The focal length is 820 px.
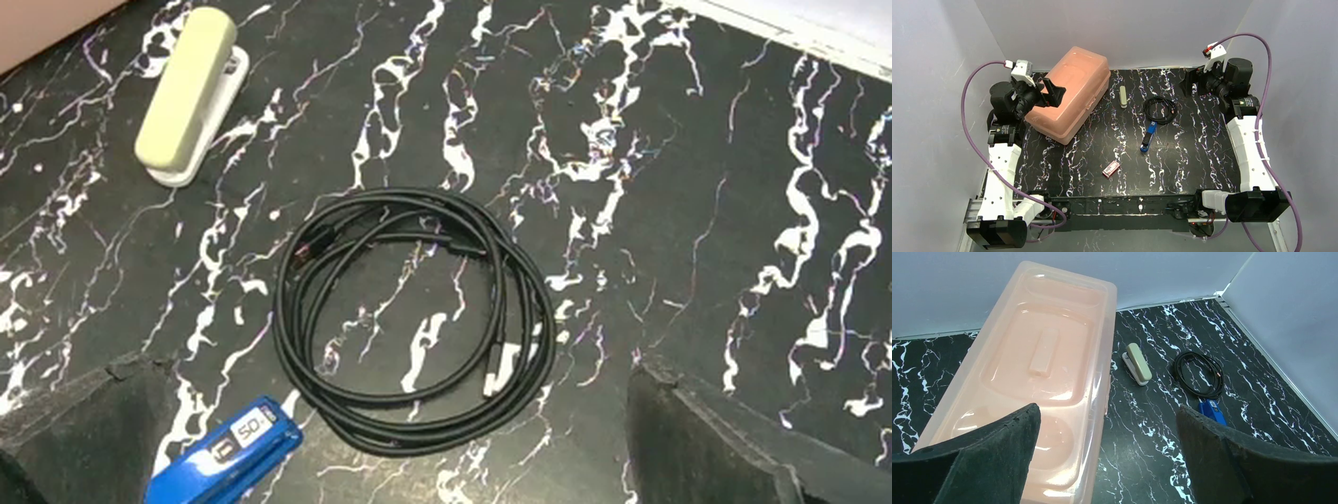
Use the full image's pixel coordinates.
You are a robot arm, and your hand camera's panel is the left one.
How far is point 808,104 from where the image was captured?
557mm

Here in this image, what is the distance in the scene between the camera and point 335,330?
0.49m

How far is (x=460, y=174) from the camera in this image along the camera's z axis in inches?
20.79

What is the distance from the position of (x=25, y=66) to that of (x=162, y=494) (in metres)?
0.32

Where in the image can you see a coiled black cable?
[406, 428]

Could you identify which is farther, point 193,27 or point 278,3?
point 278,3

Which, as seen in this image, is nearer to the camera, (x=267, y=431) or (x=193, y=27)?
(x=267, y=431)

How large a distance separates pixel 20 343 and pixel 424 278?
242 millimetres

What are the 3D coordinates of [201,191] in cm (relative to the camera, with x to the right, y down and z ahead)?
(-15.5, -3.8, 51.6)

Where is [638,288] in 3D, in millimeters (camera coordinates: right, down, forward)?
(117, 22, 505)

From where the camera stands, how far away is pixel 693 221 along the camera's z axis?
523mm

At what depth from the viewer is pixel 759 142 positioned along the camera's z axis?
54.5 cm

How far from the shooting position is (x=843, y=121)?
554 mm

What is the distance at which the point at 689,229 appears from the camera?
520 mm

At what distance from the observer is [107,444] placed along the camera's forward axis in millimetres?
122

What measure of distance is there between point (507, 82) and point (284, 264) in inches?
7.82

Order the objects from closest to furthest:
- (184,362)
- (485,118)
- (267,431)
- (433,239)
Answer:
1. (267,431)
2. (184,362)
3. (433,239)
4. (485,118)

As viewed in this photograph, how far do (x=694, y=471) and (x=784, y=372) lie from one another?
16.36 inches
